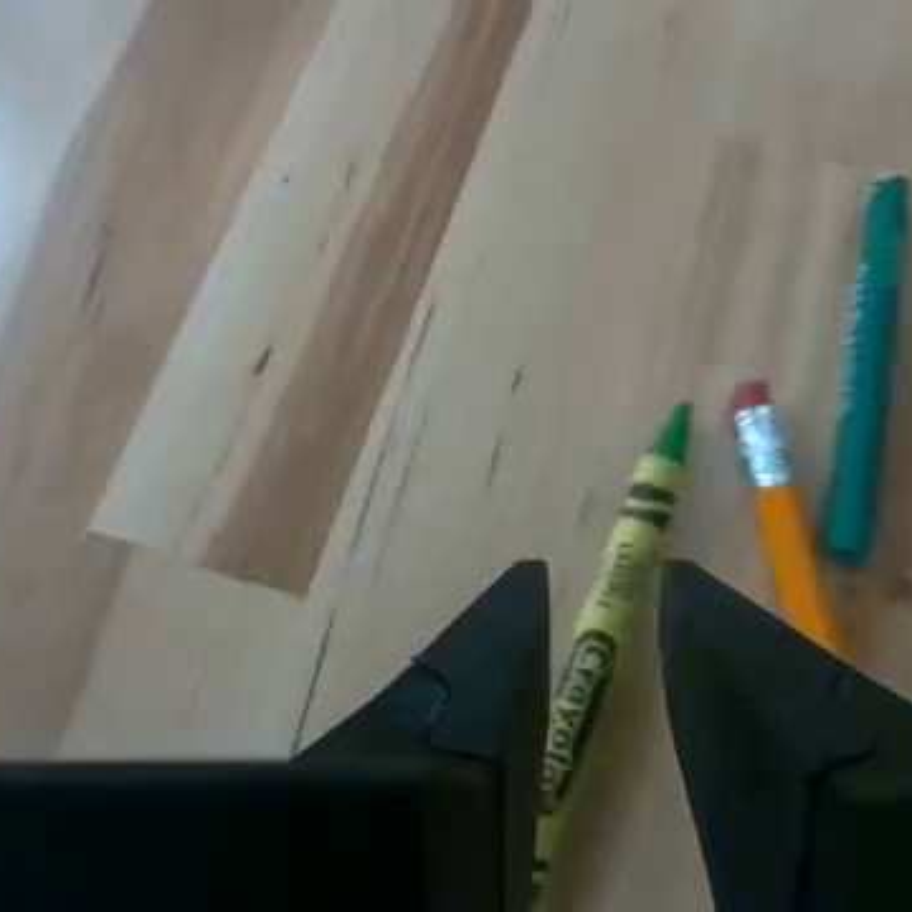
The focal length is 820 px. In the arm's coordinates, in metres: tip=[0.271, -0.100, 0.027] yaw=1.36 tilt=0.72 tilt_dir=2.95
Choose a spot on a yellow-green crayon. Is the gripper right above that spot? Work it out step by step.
Yellow-green crayon: at (637, 540)
Going straight down, the gripper lands at: (601, 639)
Gap right in the picture ≈ 0.007 m
Gap up in the picture ≈ 0.017 m
Picture right, in the arm's axes = (cos(yaw), sin(yaw)) = (cos(1.36), sin(1.36)) = (0.209, 0.978)
Picture up, in the arm's axes = (-sin(yaw), cos(yaw)) = (-0.978, 0.209)
Move = gap right · picture right + gap up · picture up = 0.007 · (0.209, 0.978) + 0.017 · (-0.978, 0.209) = (-0.015, 0.010) m
Target = tip + move = (0.271, -0.100) + (-0.015, 0.010) = (0.256, -0.090) m
Distance to move = √((-0.015)² + 0.010²) = 0.018 m
Lined up (within 0.02 m)? 0.018 < 0.02, so yes
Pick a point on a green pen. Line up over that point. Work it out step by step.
Green pen: at (872, 338)
Going straight down, the gripper lands at: (601, 639)
Gap right in the picture ≈ 0.051 m
Gap up in the picture ≈ 0.053 m
Picture right, in the arm's axes = (cos(yaw), sin(yaw)) = (cos(1.36), sin(1.36)) = (0.209, 0.978)
Picture up, in the arm's axes = (-sin(yaw), cos(yaw)) = (-0.978, 0.209)
Move = gap right · picture right + gap up · picture up = 0.051 · (0.209, 0.978) + 0.053 · (-0.978, 0.209) = (-0.041, 0.061) m
Target = tip + move = (0.271, -0.100) + (-0.041, 0.061) = (0.230, -0.039) m
Distance to move = √((-0.041)² + 0.061²) = 0.073 m
Lined up before the move (within 0.02 m)? 0.073 ≥ 0.02, so no
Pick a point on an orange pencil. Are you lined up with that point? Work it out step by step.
Orange pencil: at (761, 429)
Going straight down, the gripper lands at: (601, 639)
Gap right in the picture ≈ 0.029 m
Gap up in the picture ≈ 0.035 m
Picture right, in the arm's axes = (cos(yaw), sin(yaw)) = (cos(1.36), sin(1.36)) = (0.209, 0.978)
Picture up, in the arm's axes = (-sin(yaw), cos(yaw)) = (-0.978, 0.209)
Move = gap right · picture right + gap up · picture up = 0.029 · (0.209, 0.978) + 0.035 · (-0.978, 0.209) = (-0.028, 0.036) m
Target = tip + move = (0.271, -0.100) + (-0.028, 0.036) = (0.243, -0.064) m
Distance to move = √((-0.028)² + 0.036²) = 0.046 m
Lined up (within 0.02 m)? 0.046 ≥ 0.02, so no
